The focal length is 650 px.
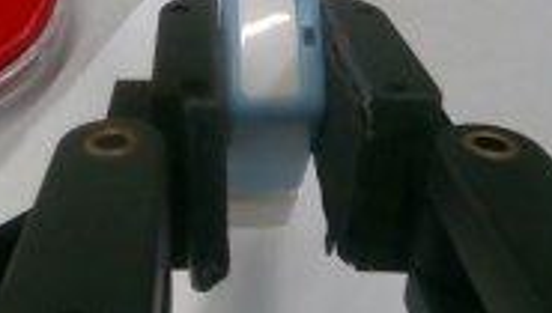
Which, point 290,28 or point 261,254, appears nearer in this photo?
point 290,28

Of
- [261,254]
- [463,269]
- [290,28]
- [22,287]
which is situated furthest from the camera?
[261,254]

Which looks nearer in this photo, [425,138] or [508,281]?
[508,281]

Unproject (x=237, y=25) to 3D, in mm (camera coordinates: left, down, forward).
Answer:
(6, -21, 103)

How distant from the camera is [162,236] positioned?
0.07 meters

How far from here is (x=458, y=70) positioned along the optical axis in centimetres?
19.8

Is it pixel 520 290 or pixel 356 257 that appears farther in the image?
pixel 356 257

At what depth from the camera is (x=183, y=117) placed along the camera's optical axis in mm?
83

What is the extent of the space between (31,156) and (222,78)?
3.38 inches

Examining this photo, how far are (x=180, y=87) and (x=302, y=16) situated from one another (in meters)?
0.03

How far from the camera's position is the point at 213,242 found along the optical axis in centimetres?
9.1

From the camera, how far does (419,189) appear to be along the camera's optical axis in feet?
0.29

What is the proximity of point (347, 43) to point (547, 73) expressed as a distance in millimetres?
130

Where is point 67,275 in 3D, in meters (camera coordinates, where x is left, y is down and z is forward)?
(0.019, 0.011, 0.058)

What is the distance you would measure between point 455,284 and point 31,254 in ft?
0.17

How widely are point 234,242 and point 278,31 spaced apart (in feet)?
0.23

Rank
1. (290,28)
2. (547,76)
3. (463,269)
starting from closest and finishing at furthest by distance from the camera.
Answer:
(463,269) < (290,28) < (547,76)

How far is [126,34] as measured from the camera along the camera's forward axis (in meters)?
0.18

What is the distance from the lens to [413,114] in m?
0.09

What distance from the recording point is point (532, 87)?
0.20m

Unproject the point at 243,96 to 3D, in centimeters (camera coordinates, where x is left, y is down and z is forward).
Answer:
(0.5, -0.9, 9.9)

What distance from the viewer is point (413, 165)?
0.09 meters

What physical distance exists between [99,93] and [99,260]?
4.55 inches
